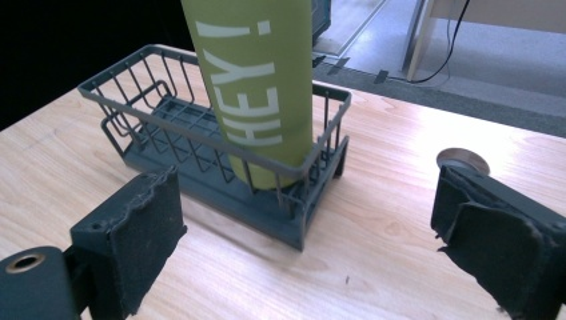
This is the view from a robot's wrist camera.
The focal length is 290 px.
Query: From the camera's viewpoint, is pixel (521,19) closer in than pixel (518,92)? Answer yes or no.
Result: yes
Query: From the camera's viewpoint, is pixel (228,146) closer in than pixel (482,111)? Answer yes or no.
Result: yes
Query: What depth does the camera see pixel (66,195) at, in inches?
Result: 12.3 inches
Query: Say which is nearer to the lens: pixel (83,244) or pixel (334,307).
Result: pixel (83,244)
